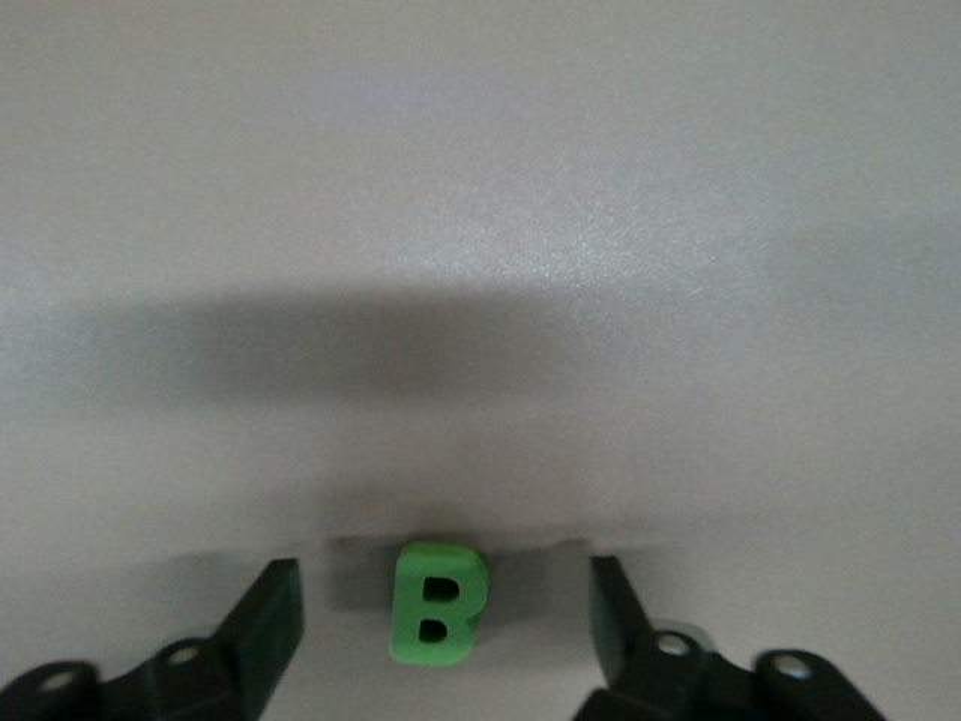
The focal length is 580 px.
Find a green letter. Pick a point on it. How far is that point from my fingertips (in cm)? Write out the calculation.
Where the fingertips would meet: pixel (445, 574), depth ≈ 16.4 cm
Green letter: pixel (442, 579), depth ≈ 15.8 cm
Ahead = object depth − fingertip depth = 15.8 − 16.4 = -0.6 cm
Right of the fingertips ≈ 0.0 cm
Down from the fingertips ≈ -0.1 cm
Total distance = √(ahead² + right² + down²) = √((-0.6)² + 0.0² + (-0.1)²) = 0.6 cm
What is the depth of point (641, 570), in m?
0.16
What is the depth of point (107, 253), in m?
0.15
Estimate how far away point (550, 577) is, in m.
0.16
